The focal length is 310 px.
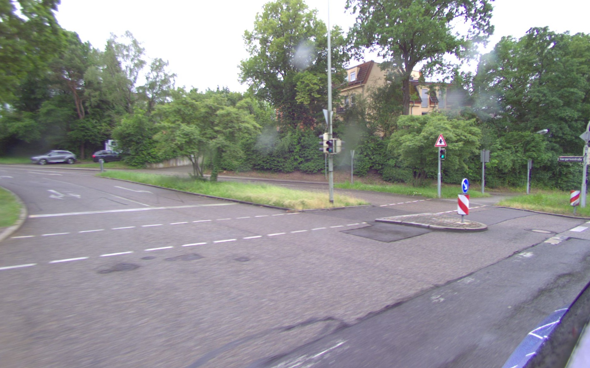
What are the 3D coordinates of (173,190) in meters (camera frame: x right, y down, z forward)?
(-7.00, 0.38, 17.68)

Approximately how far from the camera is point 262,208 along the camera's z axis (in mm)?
12291

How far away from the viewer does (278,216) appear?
10.2 meters

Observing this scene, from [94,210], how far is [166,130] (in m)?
8.81

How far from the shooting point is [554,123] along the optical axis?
95.2 ft

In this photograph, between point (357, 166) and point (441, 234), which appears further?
point (357, 166)

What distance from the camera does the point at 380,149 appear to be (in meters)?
31.5

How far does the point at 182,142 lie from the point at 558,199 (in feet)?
66.9

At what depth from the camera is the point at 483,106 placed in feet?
118

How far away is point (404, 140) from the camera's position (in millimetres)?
21416

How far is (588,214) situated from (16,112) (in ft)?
191

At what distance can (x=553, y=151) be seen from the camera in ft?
94.5

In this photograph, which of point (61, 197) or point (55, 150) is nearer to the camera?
point (61, 197)

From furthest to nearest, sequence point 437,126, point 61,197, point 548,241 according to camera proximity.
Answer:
point 437,126
point 61,197
point 548,241

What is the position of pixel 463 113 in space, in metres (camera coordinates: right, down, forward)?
(18.45, -7.52, 33.88)

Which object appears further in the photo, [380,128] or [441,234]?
[380,128]

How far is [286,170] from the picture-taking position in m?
32.3

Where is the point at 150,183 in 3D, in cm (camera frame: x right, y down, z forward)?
(-974, -5, 2067)

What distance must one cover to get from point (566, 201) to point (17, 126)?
52.6 m

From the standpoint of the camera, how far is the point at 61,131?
135ft

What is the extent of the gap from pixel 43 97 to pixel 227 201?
139ft

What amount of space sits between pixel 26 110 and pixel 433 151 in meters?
52.5

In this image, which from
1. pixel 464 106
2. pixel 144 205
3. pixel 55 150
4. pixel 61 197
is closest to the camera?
pixel 144 205
